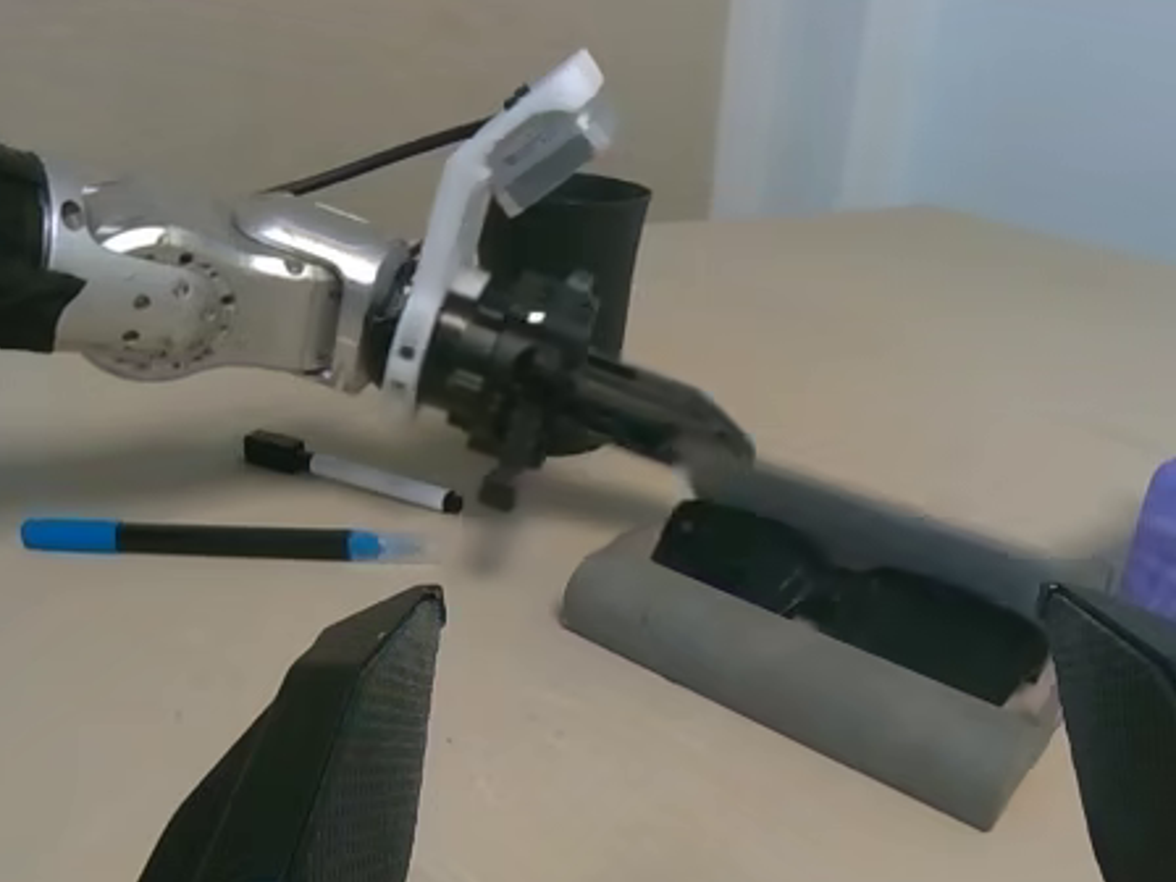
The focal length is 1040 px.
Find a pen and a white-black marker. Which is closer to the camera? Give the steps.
Pen: pixel (45, 534), depth ≈ 38.2 cm
White-black marker: pixel (271, 452), depth ≈ 45.5 cm
Compare the depths: 38.2 < 45.5
Answer: pen
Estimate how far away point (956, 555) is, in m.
0.360
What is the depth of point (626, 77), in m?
1.084
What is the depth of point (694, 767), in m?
0.316
